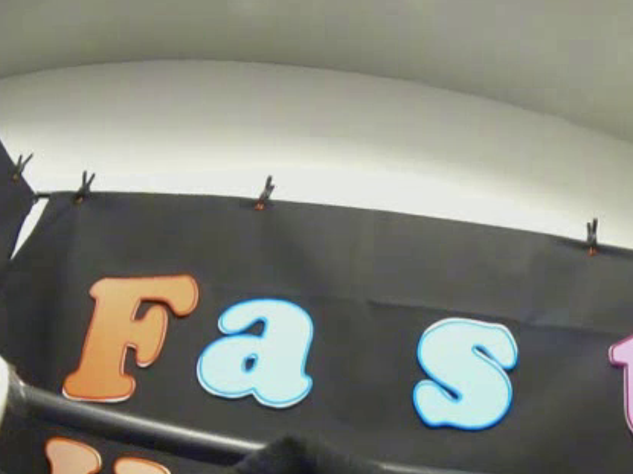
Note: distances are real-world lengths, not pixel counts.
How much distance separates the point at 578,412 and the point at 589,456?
105 mm

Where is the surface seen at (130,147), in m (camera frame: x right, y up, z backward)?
(-0.757, 0.431, -1.805)

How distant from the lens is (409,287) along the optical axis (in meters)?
1.053

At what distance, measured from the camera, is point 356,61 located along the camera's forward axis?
7.778 ft

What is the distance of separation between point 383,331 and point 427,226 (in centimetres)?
34.7

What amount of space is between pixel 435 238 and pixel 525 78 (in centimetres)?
153.6

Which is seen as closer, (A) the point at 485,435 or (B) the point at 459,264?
(A) the point at 485,435

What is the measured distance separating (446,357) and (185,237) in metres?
0.728

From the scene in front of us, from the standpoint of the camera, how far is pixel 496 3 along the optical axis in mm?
1880

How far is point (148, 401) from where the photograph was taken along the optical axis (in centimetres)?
95.2

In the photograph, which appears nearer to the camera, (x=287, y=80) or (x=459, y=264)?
(x=459, y=264)

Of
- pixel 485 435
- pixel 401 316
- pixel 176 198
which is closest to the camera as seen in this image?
pixel 485 435

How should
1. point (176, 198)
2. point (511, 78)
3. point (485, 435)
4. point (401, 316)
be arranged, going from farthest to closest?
point (511, 78)
point (176, 198)
point (401, 316)
point (485, 435)

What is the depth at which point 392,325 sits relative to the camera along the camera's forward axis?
99.4cm

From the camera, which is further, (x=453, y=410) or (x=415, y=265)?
(x=415, y=265)

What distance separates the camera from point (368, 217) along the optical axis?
1.221 meters

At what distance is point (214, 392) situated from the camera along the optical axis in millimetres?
950

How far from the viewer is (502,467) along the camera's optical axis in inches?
28.67

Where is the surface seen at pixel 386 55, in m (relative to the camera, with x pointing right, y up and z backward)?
(0.258, 1.036, -2.294)

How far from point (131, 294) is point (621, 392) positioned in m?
1.112

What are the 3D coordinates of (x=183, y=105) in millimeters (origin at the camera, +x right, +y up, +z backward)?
(-610, 653, -1997)

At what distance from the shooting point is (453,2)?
194.1cm

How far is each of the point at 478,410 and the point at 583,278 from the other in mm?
467
